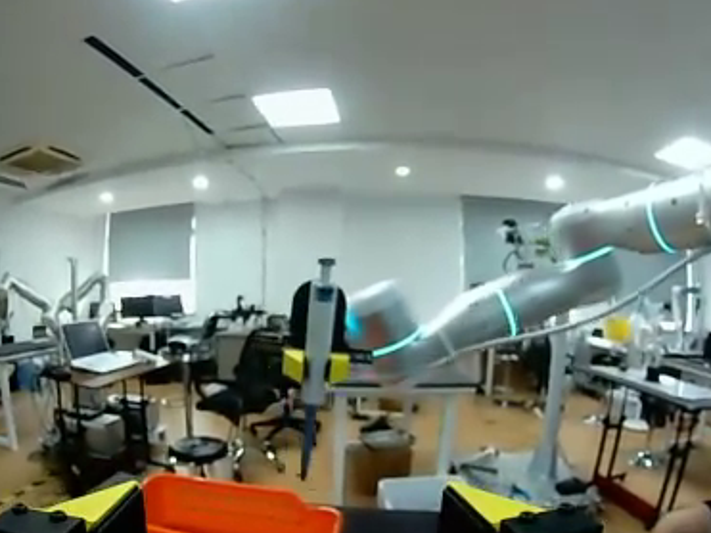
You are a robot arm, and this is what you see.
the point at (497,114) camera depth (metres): 3.07
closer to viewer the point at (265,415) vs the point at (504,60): point at (504,60)
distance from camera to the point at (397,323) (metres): 0.64
